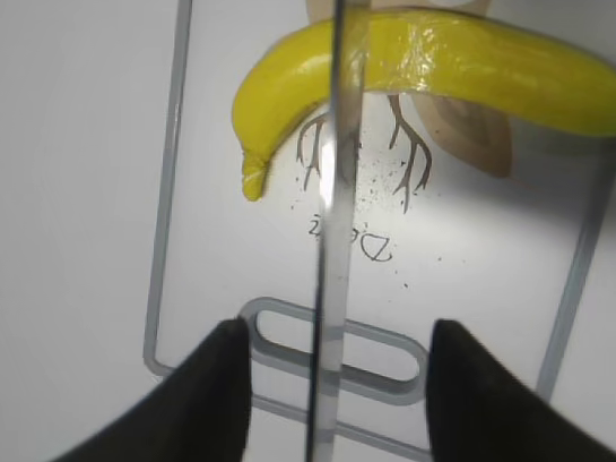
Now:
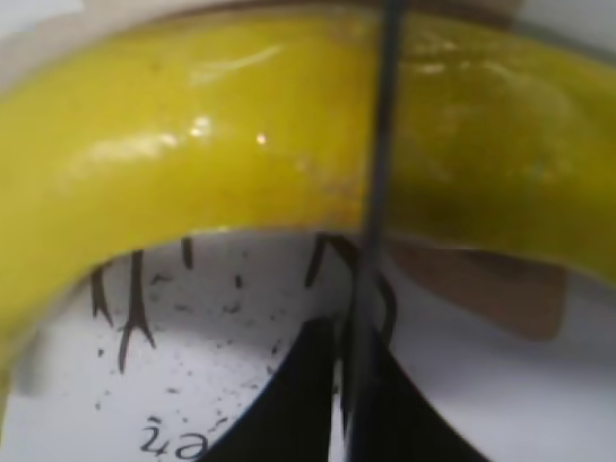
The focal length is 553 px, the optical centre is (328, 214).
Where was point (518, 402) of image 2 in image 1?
[498, 210]
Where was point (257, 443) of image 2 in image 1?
on the gripper
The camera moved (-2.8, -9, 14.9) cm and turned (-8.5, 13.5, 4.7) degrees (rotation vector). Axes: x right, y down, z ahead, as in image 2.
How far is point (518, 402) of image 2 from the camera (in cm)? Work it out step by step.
Same point in image 1: (498, 210)
Lens distortion: small
Corrected for the turn = (498, 210) rotated by (8.5, -13.5, -4.7) degrees = (360, 121)
Disparity in y = 121 − 402 = -281 px
Pixels from centre = 121 − 214 = -93 px
Depth = (focal length × move down − pixels from centre × move ahead) / disparity = (553 × (-9) − (-93) × 14.9) / (-281) = (-4977 − (-1385.7)) / (-281) = -3591.3 / (-281) = 12.8 cm
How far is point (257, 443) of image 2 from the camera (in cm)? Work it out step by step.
Same point in image 1: it moves with the camera, so can't triangulate
Depth ≈ 7.3 cm
